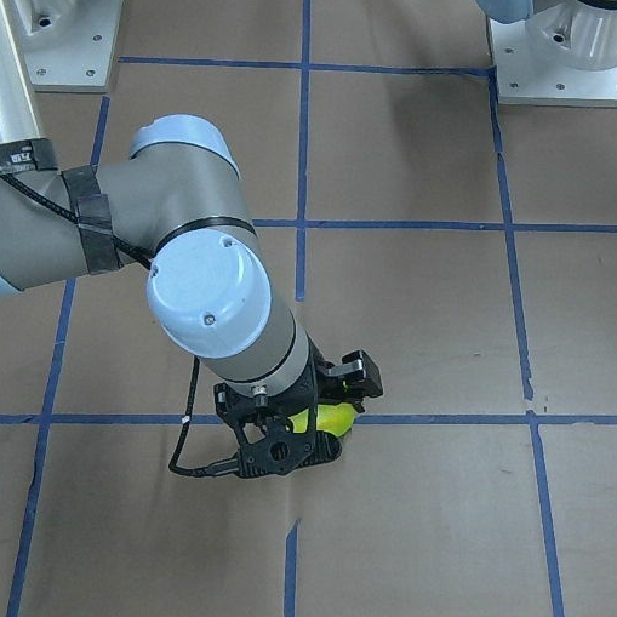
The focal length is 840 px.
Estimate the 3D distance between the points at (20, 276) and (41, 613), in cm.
33.5
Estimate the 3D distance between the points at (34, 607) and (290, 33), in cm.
74.2
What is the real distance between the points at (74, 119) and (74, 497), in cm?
47.7
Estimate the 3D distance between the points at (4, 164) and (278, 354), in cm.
22.9
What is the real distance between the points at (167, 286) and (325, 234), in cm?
42.1
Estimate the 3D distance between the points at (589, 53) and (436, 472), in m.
0.584
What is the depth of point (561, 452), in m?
0.847
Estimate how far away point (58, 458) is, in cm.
82.5
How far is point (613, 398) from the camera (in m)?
0.881
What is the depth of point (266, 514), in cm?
80.5
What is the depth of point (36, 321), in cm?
89.8
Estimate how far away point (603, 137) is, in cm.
105.2
